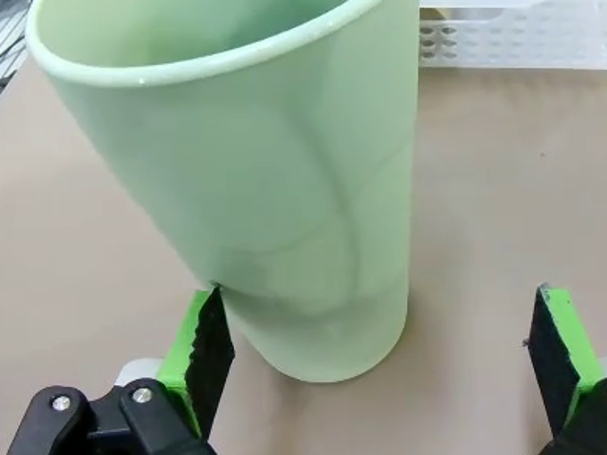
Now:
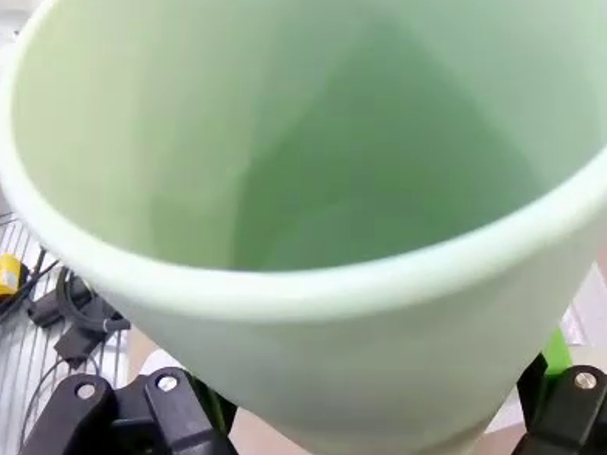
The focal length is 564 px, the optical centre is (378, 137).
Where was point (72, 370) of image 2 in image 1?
hidden
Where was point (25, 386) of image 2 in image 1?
out of view
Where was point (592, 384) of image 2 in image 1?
on the gripper
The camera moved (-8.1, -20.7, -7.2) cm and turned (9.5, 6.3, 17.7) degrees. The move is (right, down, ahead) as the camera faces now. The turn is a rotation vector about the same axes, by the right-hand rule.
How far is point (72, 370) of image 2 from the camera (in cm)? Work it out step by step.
Match in image 1: hidden, so can't triangulate
Depth ≈ 67.5 cm
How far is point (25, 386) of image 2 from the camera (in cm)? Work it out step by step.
Match in image 1: out of view, so can't triangulate
Depth ≈ 66.8 cm
